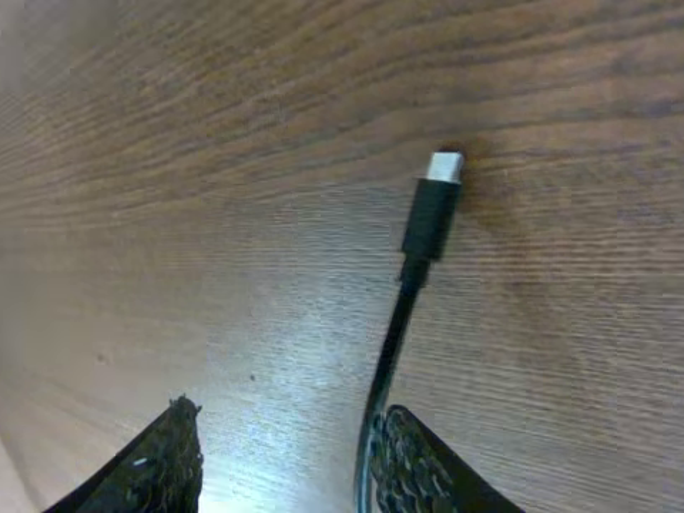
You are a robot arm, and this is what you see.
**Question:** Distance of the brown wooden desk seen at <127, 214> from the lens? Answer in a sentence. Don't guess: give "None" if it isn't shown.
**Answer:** The picture puts the brown wooden desk seen at <127, 214> at a depth of 211 mm.

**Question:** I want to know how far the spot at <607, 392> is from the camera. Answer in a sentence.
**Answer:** From where the picture was taken, the spot at <607, 392> is about 115 mm away.

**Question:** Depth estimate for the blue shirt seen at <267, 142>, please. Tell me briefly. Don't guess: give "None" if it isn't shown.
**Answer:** None

